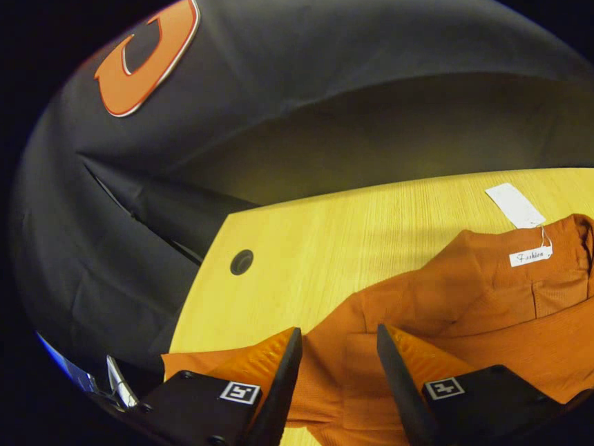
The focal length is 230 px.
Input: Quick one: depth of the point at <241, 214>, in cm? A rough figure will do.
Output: Somewhere near 50 cm.
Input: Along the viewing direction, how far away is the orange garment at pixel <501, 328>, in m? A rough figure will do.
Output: I'd estimate 0.11 m.
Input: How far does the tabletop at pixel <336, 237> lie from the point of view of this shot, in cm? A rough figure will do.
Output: Around 31 cm.
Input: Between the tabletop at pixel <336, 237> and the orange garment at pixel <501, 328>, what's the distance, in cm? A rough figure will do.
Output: Close to 25 cm.
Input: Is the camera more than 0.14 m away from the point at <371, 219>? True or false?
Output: True.
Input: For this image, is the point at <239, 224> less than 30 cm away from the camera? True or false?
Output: False.
